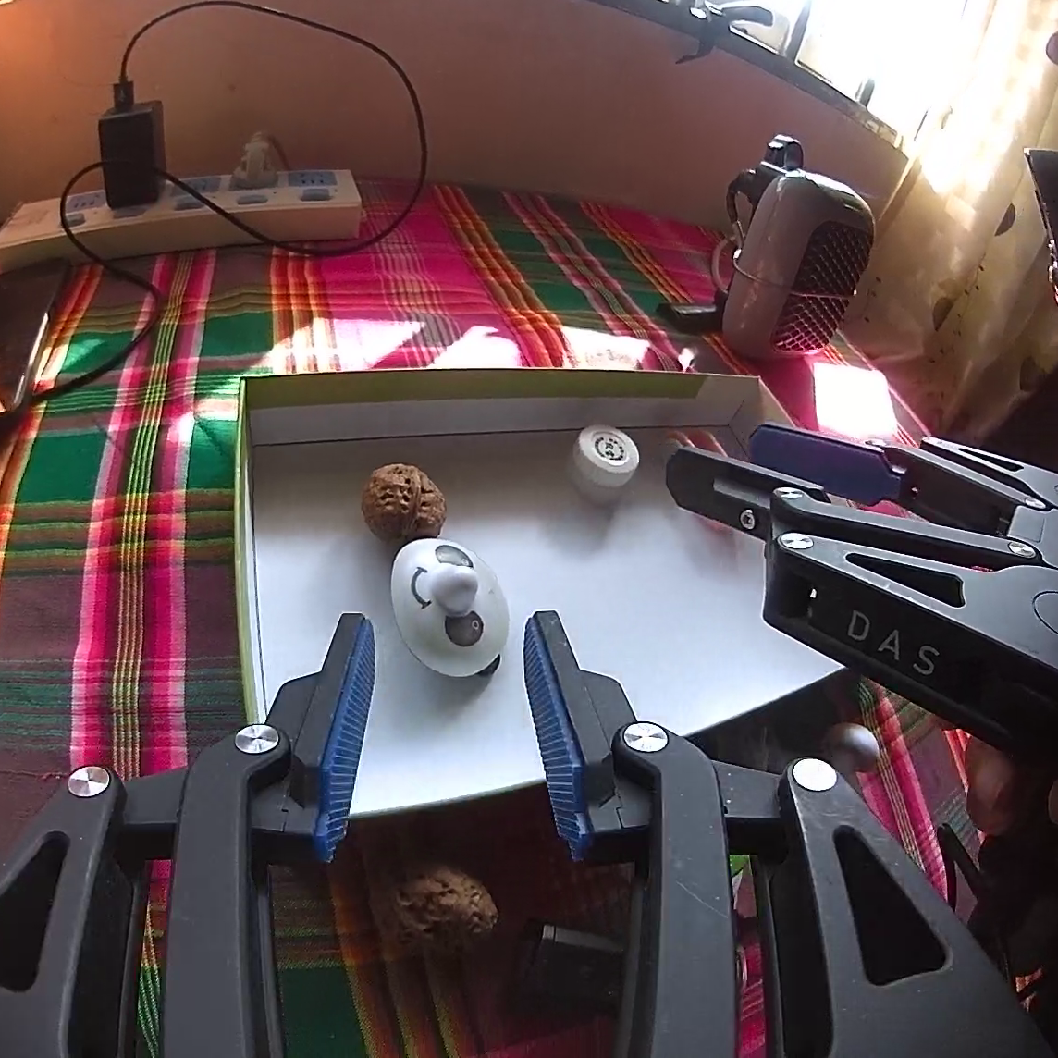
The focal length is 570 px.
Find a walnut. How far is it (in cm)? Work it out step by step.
Location: (402, 504)
Opposite edges: (362, 502), (444, 502)
Apparent size = 444 − 362 = 82 px
True size ≈ 2.7 cm
Distance = focal length × true size / apparent size = 570 × 2.7 / 82 = 18.8 cm
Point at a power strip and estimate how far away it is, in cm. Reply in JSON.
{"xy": [310, 203], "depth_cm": 32.3}
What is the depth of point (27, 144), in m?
0.308
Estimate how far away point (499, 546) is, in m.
0.205
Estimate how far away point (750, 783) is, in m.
0.068
